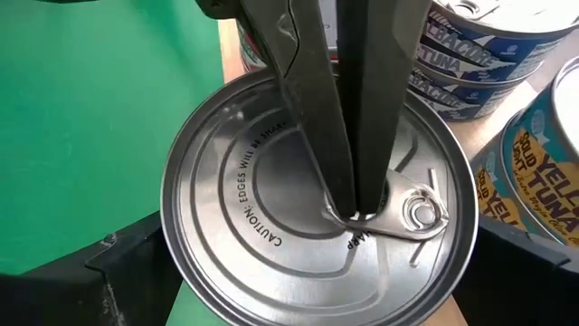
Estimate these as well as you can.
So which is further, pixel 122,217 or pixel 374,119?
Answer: pixel 122,217
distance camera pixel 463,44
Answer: 5.2 in
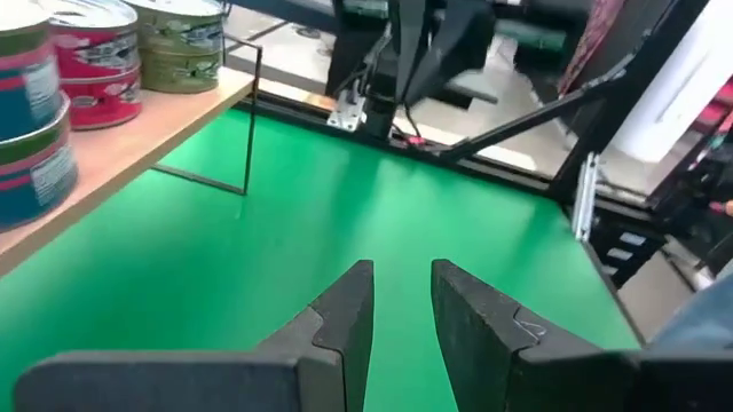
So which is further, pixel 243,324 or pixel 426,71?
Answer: pixel 243,324
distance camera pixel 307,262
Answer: 15.7 in
